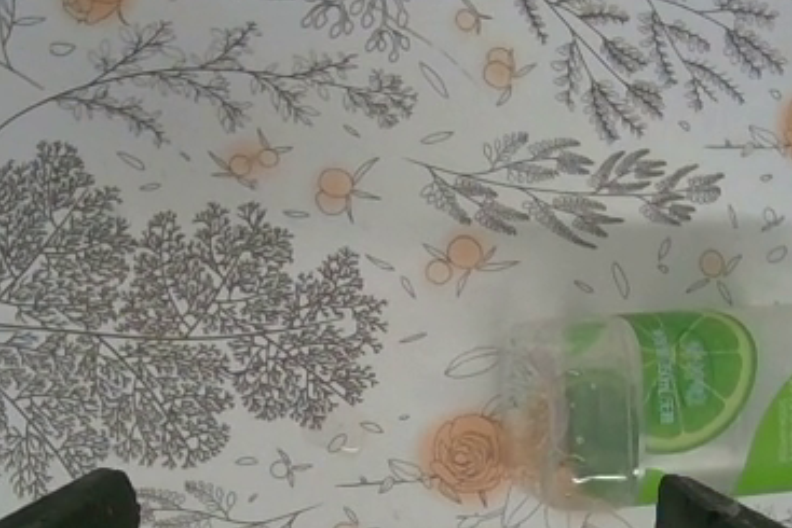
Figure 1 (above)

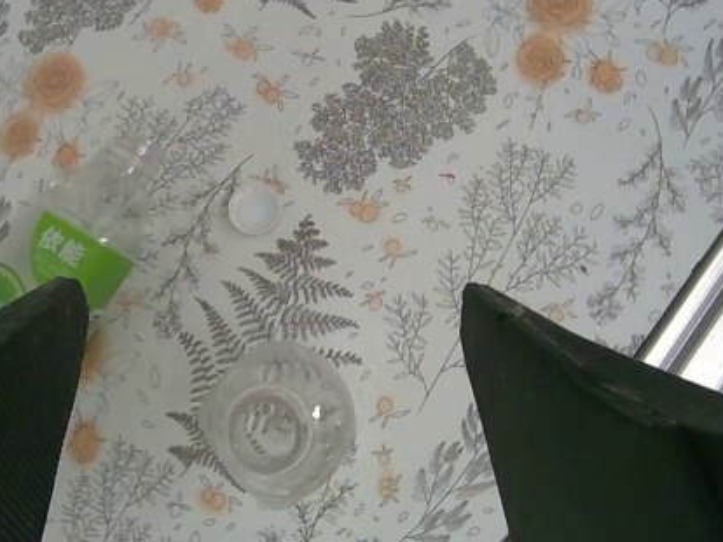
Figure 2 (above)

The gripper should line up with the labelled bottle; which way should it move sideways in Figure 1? right
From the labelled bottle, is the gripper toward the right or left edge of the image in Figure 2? right
